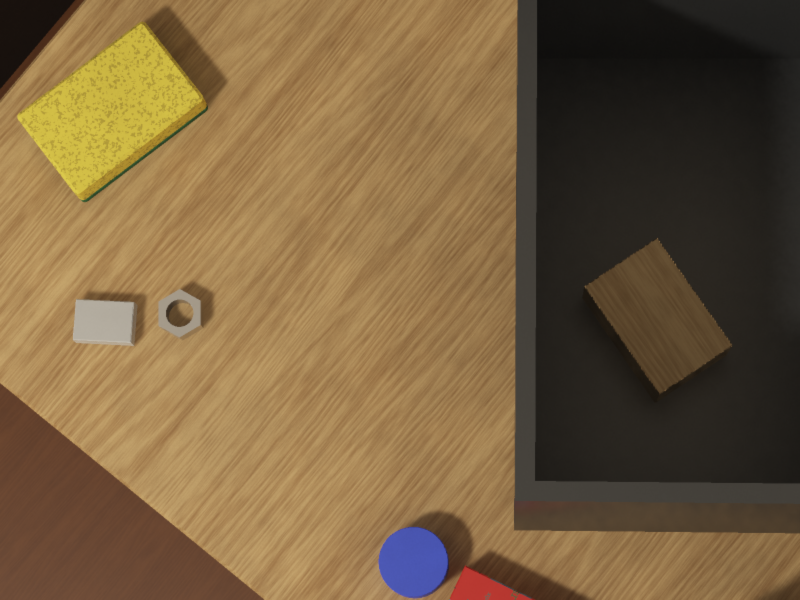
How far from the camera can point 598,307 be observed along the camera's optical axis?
1.380m

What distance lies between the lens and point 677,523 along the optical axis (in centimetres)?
132.8

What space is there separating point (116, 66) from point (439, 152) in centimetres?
20.4

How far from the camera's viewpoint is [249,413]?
1422mm

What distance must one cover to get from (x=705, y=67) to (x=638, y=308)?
0.168 m

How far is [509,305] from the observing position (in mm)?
1426

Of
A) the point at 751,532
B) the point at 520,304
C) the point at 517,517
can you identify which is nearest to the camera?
the point at 520,304

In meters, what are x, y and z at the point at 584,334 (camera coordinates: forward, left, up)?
(1.418, -0.111, -0.021)

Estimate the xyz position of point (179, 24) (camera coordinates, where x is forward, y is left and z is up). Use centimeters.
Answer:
(146.5, 13.7, 17.2)

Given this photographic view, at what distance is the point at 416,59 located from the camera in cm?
145.4

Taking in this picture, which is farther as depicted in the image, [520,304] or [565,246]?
[565,246]

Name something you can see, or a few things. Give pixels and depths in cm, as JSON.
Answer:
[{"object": "block", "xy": [656, 320], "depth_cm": 137.5}, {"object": "sponge", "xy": [113, 111], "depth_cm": 142.8}]

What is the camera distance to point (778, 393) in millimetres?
1407

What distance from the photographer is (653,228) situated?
1.427 meters

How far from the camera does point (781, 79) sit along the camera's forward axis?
1.438 meters

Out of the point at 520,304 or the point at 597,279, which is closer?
the point at 520,304

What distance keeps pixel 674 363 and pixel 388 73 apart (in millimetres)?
257

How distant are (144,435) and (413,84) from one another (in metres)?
0.271
